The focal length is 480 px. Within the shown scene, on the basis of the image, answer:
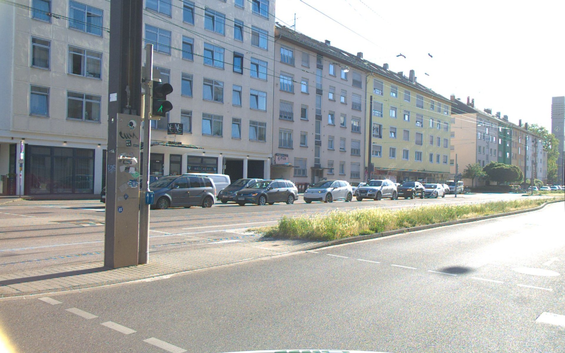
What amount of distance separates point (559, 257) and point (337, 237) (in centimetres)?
466

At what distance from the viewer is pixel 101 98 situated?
32385mm

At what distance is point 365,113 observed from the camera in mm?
61889

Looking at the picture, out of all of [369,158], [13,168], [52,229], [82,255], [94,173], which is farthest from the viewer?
[369,158]

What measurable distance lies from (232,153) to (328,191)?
45.2 feet

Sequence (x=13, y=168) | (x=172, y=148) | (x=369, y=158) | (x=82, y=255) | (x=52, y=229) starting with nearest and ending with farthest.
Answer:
(x=82, y=255) → (x=52, y=229) → (x=13, y=168) → (x=172, y=148) → (x=369, y=158)

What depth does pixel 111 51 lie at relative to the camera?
7444 millimetres

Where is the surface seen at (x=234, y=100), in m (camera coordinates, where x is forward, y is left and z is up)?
(43.07, 4.78, 6.31)

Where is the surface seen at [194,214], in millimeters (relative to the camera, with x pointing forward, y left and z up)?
(18113, 3534, -1472)

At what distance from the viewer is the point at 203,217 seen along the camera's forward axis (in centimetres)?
1721

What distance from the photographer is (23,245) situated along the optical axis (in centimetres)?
947

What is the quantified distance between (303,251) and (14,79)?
2578 centimetres

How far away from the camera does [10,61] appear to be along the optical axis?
28104mm

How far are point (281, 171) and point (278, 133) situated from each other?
4.33 m

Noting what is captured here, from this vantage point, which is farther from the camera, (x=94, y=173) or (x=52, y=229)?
(x=94, y=173)

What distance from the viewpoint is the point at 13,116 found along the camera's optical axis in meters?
28.0

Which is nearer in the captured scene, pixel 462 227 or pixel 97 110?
pixel 462 227

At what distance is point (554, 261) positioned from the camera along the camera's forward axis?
9.40 meters

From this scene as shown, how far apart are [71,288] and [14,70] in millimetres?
26834

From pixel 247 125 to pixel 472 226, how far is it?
3029 centimetres

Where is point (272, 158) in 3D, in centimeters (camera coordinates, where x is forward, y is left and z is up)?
(4722, 151, 139)

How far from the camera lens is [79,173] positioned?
106 feet

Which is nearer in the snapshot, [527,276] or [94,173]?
[527,276]
